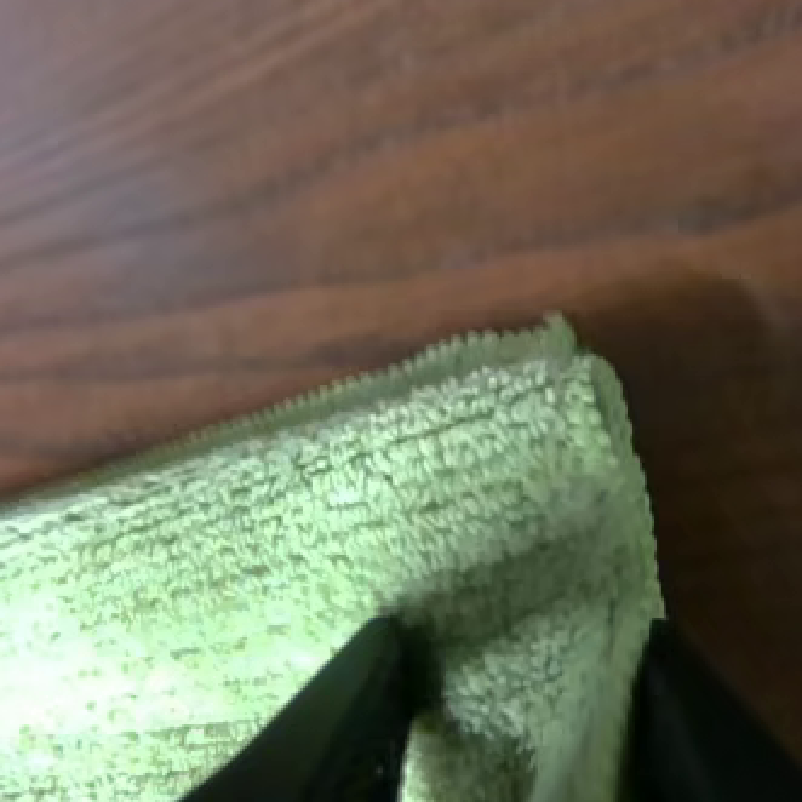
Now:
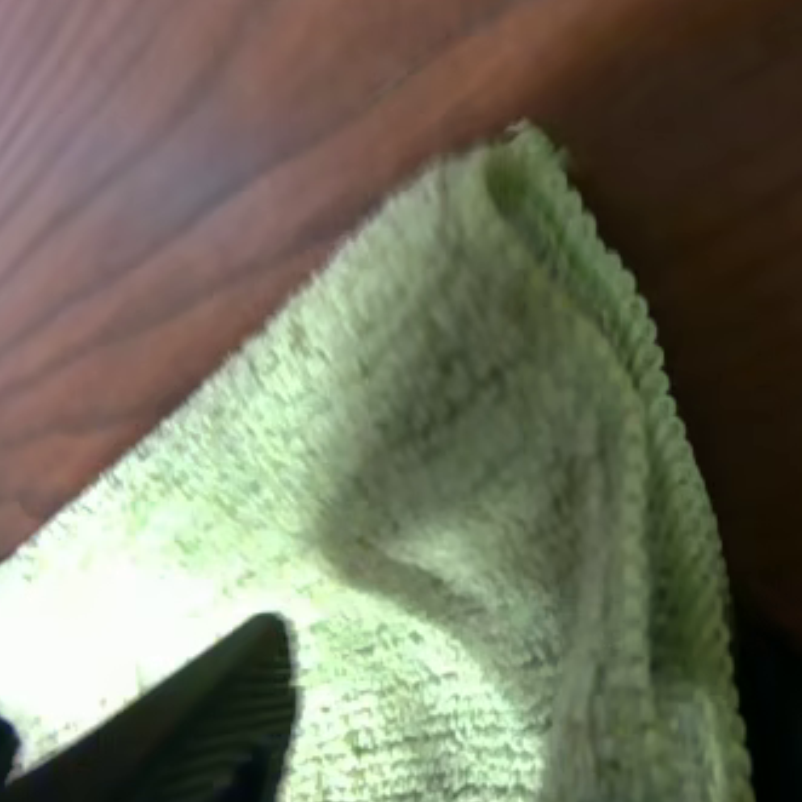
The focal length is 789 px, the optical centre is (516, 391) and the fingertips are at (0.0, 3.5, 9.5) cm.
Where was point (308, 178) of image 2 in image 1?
[344, 306]
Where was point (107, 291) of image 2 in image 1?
[84, 331]
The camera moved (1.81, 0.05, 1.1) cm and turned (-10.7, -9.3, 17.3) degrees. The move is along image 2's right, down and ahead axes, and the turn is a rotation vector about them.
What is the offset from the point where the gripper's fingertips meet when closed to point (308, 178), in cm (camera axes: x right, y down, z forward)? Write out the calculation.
Match in image 1: (344, 306)
Lens distortion: small
Corrected for the turn = (344, 306) rotated by (10.7, 9.3, -17.3) degrees = (430, 195)
Shift in x = 430 - 308 = 122 px
Pixels from centre = 430 - 516 = -86 px
Depth = (focal length * move right - pixels from centre * move ahead) / shift = (789 * 1.81 - (-86) * 1.1) / 122 = (1428.09 - (-94.6)) / 122 = 1522.69 / 122 = 12.5 cm
Right of the camera = (x - centre x) * depth / focal length = (308 - 516) * 12.5 / 789 = -3.3 cm
Down from the camera = (y - centre y) * depth / focal length = (178 - 391) * 12.5 / 789 = -3.4 cm
From the fingertips = (right, down, depth) - fingertips = (-3.3, -3.4, 12.5) - (0.0, 3.5, 9.5) = (-3.3, -6.9, 3.0) cm
If I closed now, would that point be between the fingertips? no
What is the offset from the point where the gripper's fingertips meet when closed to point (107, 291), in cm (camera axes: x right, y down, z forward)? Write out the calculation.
Match in image 1: (84, 331)
Lens distortion: small
Corrected for the turn = (84, 331) rotated by (10.7, 9.3, -17.3) degrees = (212, 298)
Shift in x = 212 - 107 = 105 px
Pixels from centre = 212 - 516 = -304 px
Depth = (focal length * move right - pixels from centre * move ahead) / shift = (789 * 1.81 - (-304) * 1.1) / 105 = (1428.09 - (-334.4)) / 105 = 1762.49 / 105 = 16.8 cm
Right of the camera = (x - centre x) * depth / focal length = (107 - 516) * 16.8 / 789 = -8.7 cm
Down from the camera = (y - centre y) * depth / focal length = (291 - 391) * 16.8 / 789 = -2.1 cm
From the fingertips = (right, down, depth) - fingertips = (-8.7, -2.1, 16.8) - (0.0, 3.5, 9.5) = (-8.7, -5.6, 7.3) cm
If I closed now, would that point be between the fingertips? no
